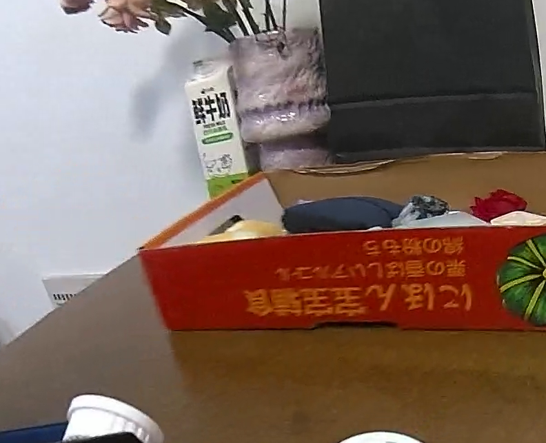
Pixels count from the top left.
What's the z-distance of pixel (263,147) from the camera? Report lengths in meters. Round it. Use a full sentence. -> The distance from the camera to pixel (263,147) is 0.71 meters.
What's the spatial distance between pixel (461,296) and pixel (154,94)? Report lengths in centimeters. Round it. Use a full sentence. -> From pixel (461,296) to pixel (154,94) it is 78 centimeters.
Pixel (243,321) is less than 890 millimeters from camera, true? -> yes
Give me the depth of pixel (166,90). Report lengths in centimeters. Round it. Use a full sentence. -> The camera is separated from pixel (166,90) by 91 centimeters.
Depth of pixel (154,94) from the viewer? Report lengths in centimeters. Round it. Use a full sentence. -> Pixel (154,94) appears at a camera distance of 93 centimeters.
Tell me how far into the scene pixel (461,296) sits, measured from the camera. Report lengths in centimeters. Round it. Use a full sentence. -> In this image, the depth of pixel (461,296) is roughly 29 centimeters.
